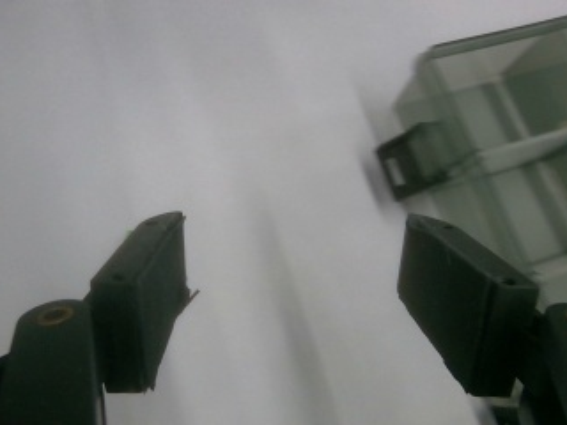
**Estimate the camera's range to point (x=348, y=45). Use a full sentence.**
From the lens, point (x=348, y=45) is about 8.1 in away.

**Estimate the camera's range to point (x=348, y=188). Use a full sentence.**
From the lens, point (x=348, y=188) is about 7.2 in away.

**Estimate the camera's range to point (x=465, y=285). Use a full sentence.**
From the lens, point (x=465, y=285) is about 3.0 in away.

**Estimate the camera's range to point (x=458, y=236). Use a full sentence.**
From the lens, point (x=458, y=236) is about 3.4 in away.

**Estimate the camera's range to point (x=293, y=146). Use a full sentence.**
From the lens, point (x=293, y=146) is about 7.3 in away.

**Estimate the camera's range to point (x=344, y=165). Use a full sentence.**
From the lens, point (x=344, y=165) is about 7.4 in away.

